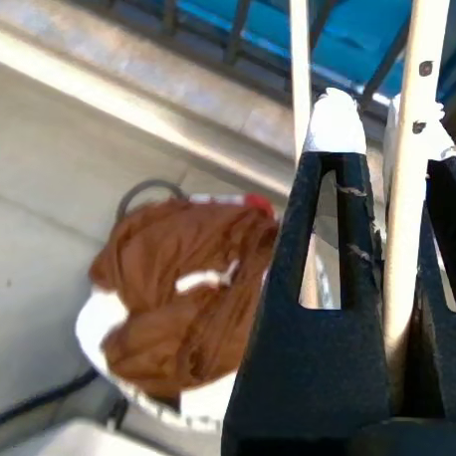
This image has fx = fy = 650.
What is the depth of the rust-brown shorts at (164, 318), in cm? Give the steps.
Physical span ≈ 27.9 cm
Endpoints: (144, 391), (197, 203)
Apparent span = √((197 - 144)² + (391 - 203)²) = 195 px
Distance = focal length × physical span / apparent span = 650 × 27.9 / 195 = 93.0 cm
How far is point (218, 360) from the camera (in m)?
0.911
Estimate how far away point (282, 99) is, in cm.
121.3
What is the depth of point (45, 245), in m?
1.309
